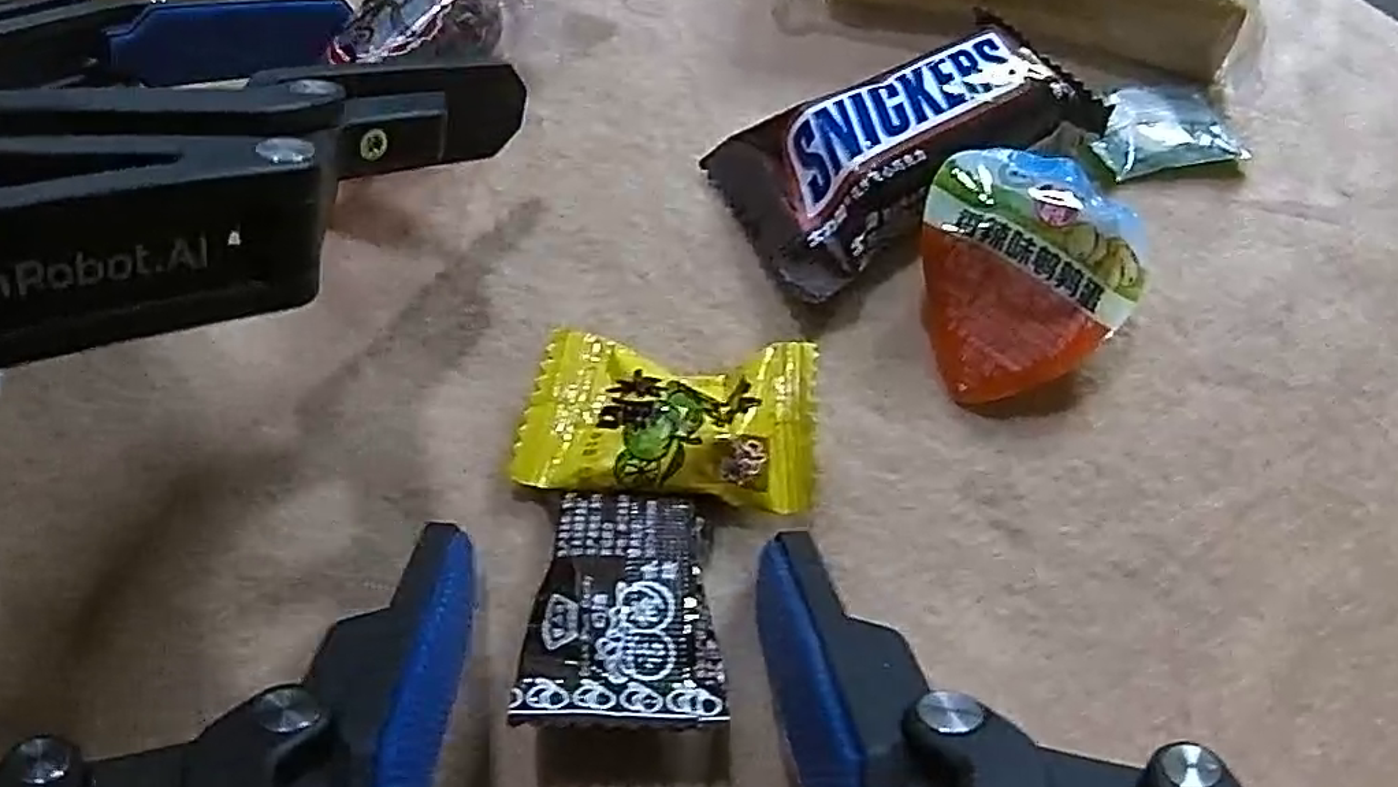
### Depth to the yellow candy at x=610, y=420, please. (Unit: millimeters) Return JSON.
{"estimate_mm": 131}

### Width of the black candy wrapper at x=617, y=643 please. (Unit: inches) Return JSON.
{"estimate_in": 1}

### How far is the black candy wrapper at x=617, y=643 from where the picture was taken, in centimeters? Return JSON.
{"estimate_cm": 11}

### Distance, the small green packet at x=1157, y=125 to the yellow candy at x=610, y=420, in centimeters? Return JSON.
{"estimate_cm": 13}

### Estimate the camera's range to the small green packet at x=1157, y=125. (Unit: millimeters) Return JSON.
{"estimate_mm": 150}

